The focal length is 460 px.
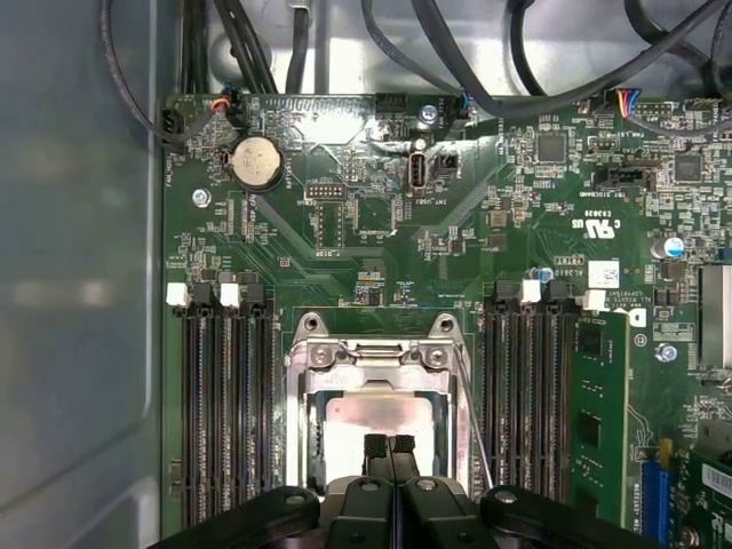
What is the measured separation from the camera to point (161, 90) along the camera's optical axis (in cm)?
18.8

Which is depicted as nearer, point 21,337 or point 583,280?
point 21,337

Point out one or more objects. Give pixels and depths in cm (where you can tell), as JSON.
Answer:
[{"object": "small white sticker", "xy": [603, 273], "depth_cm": 18.9}, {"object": "green board", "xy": [378, 219], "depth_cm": 18.9}, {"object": "cpu", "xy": [349, 418], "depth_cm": 18.1}, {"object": "metal cover", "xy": [372, 358], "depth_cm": 18.3}, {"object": "thin wire lever", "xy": [471, 400]}, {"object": "coin battery", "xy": [257, 164], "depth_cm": 18.3}]

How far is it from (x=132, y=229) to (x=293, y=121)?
3.03 inches

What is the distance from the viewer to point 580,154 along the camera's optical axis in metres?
0.189

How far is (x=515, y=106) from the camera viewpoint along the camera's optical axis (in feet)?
0.587

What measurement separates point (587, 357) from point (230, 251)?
148 millimetres

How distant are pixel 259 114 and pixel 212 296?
0.078 meters

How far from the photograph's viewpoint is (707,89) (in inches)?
7.60

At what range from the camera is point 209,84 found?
0.205 metres

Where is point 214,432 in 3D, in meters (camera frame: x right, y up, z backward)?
(-0.061, -0.063, -0.186)

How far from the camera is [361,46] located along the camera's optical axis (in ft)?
0.669

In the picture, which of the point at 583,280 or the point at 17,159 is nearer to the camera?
the point at 17,159

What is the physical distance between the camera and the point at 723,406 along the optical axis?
0.188 metres

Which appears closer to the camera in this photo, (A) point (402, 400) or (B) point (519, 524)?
(B) point (519, 524)

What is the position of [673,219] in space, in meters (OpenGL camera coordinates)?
(0.131, 0.026, -0.189)

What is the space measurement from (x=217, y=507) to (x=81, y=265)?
0.112 metres

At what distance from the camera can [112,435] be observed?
15.7 centimetres
